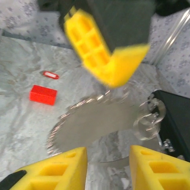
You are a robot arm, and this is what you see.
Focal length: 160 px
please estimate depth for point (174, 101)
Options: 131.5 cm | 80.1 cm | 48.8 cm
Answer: 48.8 cm
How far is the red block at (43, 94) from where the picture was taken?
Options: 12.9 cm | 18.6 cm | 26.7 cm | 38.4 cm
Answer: 38.4 cm
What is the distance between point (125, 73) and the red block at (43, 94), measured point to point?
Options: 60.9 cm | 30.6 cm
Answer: 30.6 cm
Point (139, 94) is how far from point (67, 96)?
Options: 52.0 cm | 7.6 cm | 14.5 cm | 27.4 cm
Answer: 27.4 cm
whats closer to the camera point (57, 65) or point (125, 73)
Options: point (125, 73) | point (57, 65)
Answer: point (125, 73)
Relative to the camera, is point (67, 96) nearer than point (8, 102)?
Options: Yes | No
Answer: No
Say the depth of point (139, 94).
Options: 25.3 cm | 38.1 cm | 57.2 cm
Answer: 57.2 cm
